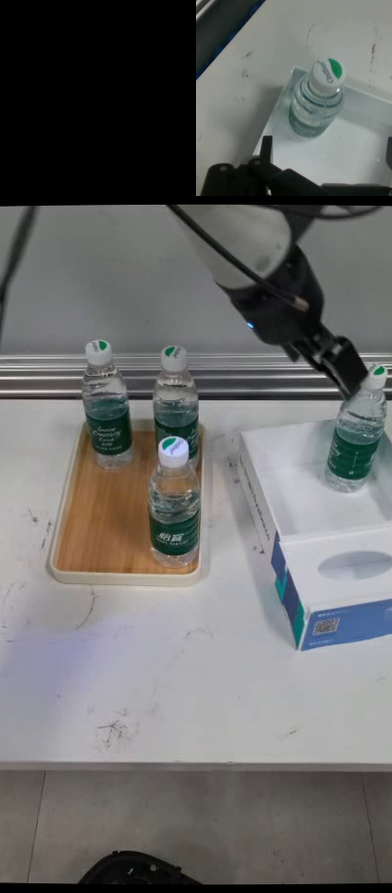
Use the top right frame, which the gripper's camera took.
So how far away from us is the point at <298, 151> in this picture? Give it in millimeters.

396mm

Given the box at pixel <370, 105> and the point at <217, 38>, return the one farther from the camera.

the point at <217, 38>

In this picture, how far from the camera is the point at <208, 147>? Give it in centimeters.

39.0cm

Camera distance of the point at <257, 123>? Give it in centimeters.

40.8cm

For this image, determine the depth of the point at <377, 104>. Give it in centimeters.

37.4cm

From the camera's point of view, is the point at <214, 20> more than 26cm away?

yep

